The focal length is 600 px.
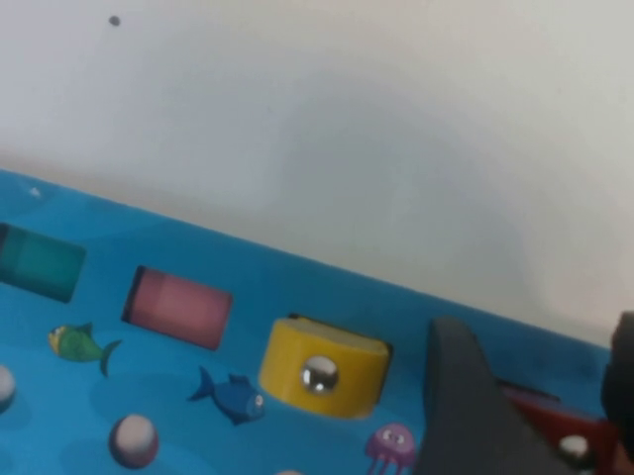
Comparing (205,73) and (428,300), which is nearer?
(428,300)

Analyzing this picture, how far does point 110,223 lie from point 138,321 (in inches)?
1.01

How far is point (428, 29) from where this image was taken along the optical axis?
0.521 feet

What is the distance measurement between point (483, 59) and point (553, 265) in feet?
0.18

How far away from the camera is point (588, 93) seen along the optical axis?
0.15 m

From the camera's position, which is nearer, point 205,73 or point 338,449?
point 338,449

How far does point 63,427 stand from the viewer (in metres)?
0.14

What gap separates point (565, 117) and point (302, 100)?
0.225 ft

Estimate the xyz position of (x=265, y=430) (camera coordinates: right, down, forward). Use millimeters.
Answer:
(-10, 43, 138)

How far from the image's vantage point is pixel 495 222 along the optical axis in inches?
6.20

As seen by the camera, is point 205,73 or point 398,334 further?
point 205,73

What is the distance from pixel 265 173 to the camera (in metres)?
0.16

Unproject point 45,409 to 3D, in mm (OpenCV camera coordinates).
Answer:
(-63, 39, 143)

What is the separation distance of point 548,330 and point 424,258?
34 millimetres

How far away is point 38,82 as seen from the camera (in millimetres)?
171

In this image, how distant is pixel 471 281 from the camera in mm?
152

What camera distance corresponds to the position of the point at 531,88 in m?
0.15

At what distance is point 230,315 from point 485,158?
7.8 cm

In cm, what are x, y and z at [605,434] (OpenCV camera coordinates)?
(5.4, 3.5, 11.1)

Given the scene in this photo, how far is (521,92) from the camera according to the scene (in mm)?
155

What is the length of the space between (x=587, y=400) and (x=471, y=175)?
6.5 centimetres
